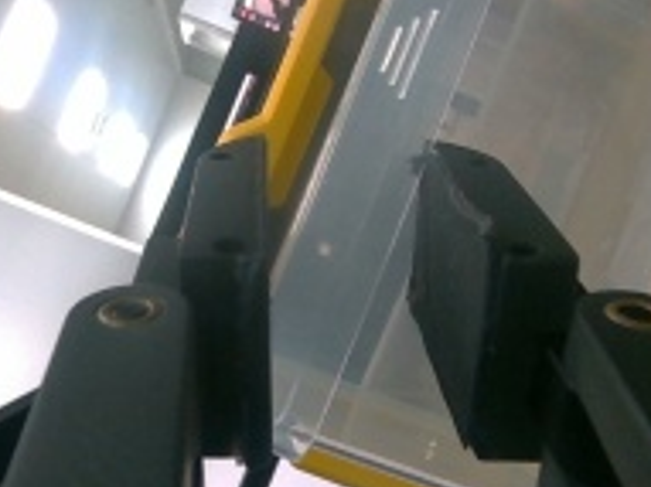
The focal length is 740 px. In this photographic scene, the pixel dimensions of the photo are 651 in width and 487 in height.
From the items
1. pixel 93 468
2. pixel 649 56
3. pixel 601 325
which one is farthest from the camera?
pixel 649 56

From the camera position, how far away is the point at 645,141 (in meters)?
0.169

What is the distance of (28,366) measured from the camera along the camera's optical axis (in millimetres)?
1609

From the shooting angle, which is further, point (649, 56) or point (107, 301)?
point (649, 56)

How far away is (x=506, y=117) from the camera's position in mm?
162

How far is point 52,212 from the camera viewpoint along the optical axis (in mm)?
1685

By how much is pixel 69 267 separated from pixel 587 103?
1.635 m

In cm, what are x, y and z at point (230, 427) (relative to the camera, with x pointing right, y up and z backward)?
(-1.2, -2.3, -9.0)

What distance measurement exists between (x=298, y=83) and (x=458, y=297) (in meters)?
0.109

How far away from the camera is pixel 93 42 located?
1768mm

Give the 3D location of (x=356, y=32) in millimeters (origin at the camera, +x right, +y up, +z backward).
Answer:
(8, 56, -198)

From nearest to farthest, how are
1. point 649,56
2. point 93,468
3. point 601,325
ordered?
point 93,468, point 601,325, point 649,56

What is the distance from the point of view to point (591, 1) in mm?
164

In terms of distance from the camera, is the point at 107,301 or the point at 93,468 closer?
the point at 93,468

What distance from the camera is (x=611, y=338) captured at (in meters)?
0.078

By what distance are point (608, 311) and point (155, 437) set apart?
0.051m

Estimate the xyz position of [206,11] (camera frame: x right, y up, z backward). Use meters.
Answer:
(-0.291, 0.560, -1.799)

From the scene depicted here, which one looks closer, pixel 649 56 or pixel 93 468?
pixel 93 468

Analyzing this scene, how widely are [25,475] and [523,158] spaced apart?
0.433ft

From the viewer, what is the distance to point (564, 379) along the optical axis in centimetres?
8.5

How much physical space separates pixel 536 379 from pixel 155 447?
0.051 m

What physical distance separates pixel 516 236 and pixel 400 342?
6.2cm

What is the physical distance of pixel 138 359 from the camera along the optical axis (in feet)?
0.233
